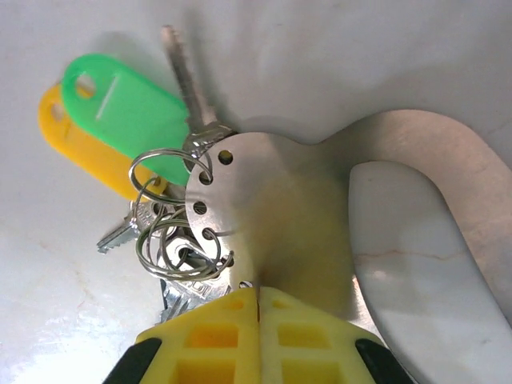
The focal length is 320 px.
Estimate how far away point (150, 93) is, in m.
0.085
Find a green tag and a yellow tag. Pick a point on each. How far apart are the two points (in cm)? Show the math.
Green tag: pixel (130, 114), depth ≈ 8.7 cm
Yellow tag: pixel (97, 158), depth ≈ 9.9 cm
Difference across the image ≈ 1.9 cm
Depth difference = 9.9 − 8.7 = 1.2 cm
Total distance = √(difference across the image² + depth difference²) = √(1.9² + 1.2²) = 2.2 cm
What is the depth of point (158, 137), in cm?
8.8
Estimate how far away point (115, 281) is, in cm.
12.0
